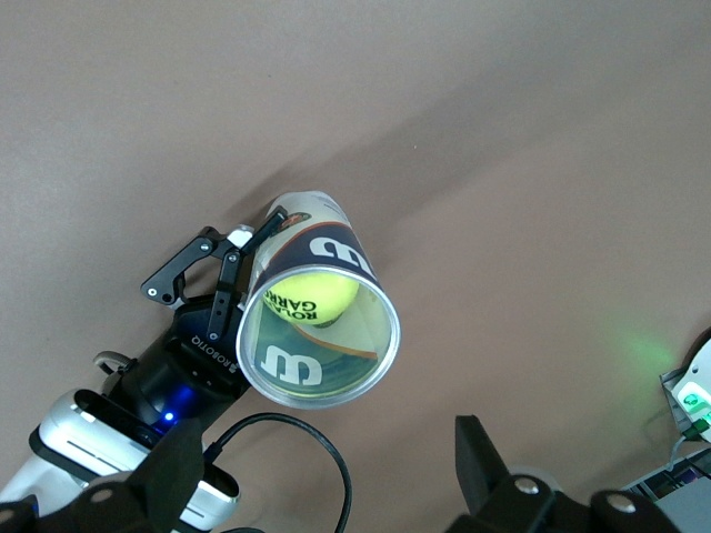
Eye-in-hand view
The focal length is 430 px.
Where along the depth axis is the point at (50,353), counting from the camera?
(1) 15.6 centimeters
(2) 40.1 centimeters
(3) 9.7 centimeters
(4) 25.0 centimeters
(2)

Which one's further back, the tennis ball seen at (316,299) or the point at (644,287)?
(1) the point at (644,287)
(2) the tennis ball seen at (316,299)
(1)

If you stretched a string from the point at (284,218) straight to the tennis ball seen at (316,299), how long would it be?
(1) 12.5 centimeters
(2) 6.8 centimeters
(2)

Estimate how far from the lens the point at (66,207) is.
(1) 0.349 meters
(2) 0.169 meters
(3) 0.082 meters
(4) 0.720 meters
(1)

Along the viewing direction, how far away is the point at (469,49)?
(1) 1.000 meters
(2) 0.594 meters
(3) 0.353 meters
(3)

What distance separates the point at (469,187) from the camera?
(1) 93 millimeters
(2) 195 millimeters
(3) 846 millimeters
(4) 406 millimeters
(4)

